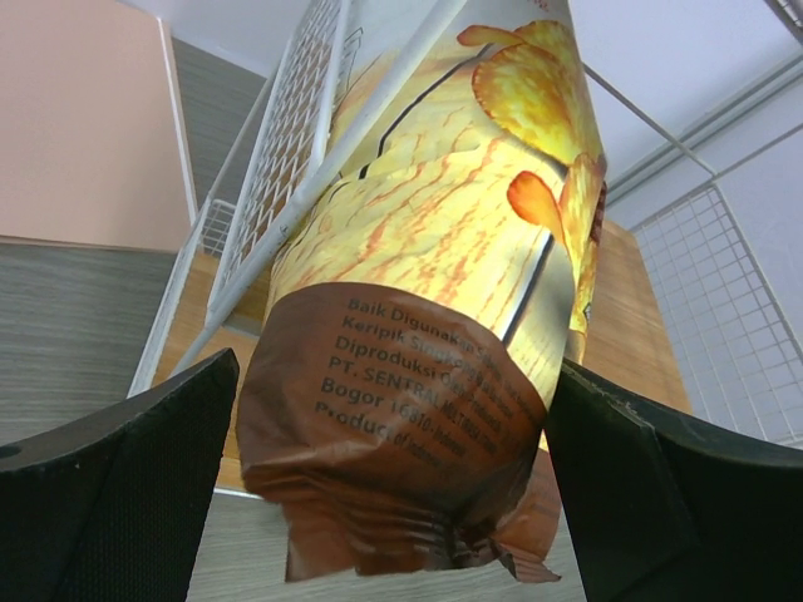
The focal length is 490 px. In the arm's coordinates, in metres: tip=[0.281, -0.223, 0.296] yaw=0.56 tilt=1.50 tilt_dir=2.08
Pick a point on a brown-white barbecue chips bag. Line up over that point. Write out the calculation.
Brown-white barbecue chips bag: at (403, 376)
Going straight down, the gripper lands at: (391, 364)
Offset right in the picture: about -0.026 m (measured parallel to the ground, though from here the point appears right of the landing spot)
Offset up in the picture: about -0.030 m
Picture right, in the arm's axes = (cos(yaw), sin(yaw)) = (cos(0.56), sin(0.56)) = (0.847, 0.531)
Picture up, in the arm's axes = (-sin(yaw), cos(yaw)) = (-0.531, 0.847)
Move = offset right * picture right + offset up * picture up = -0.026 * (0.847, 0.531) + (-0.030) * (-0.531, 0.847) = (-0.006, -0.039) m
Goal = tip + move = (0.281, -0.223) + (-0.006, -0.039) = (0.275, -0.262) m
Length of the move = sqrt((-0.006)^2 + (-0.039)^2) = 0.039 m
Already lined up (within 0.02 m)? 0.039 >= 0.02, so no
